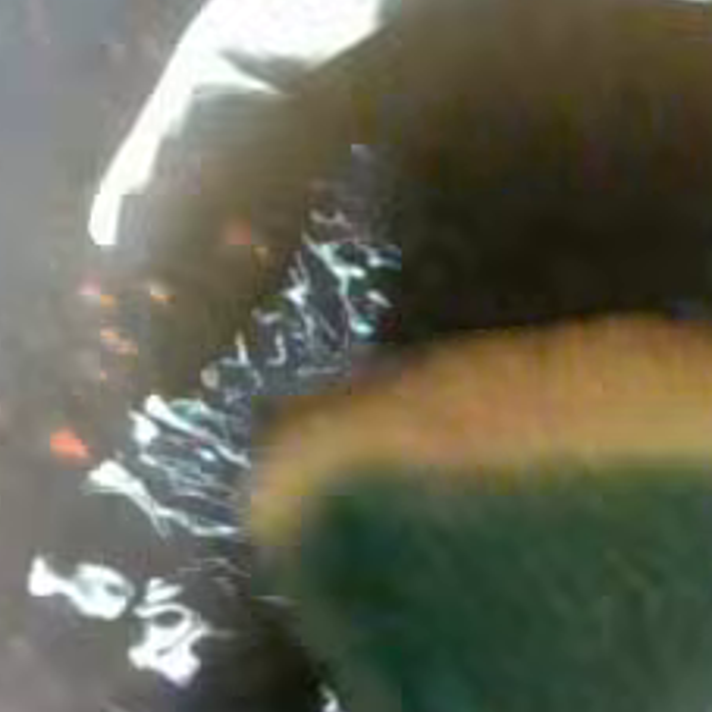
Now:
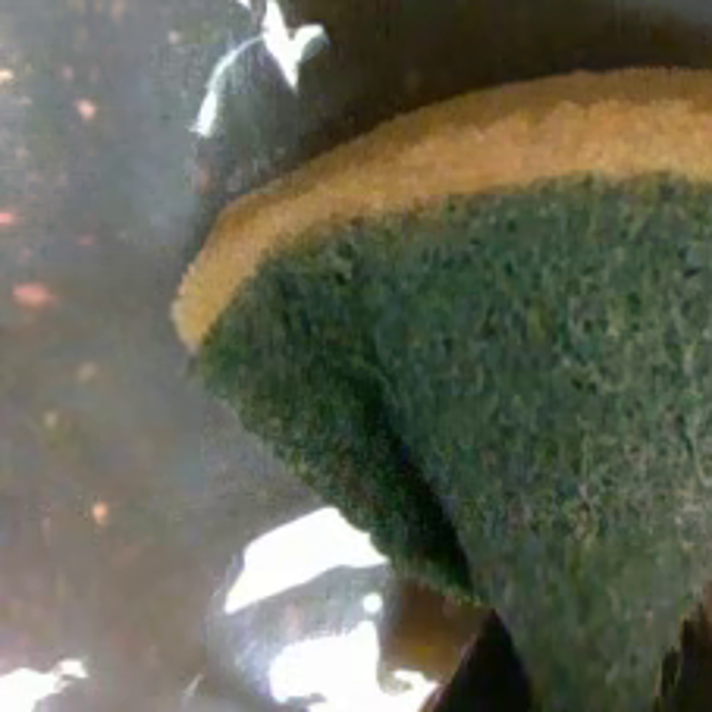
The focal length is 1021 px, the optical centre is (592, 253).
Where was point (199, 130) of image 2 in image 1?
hidden
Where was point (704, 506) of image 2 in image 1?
moved
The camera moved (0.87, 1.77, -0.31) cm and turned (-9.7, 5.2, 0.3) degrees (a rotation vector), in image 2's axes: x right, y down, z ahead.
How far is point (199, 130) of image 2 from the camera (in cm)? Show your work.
In image 1: hidden, so can't triangulate
Depth by eye ≈ 10.4 cm
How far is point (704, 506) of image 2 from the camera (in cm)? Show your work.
In image 1: it moved, so can't triangulate
Depth by eye ≈ 7.7 cm
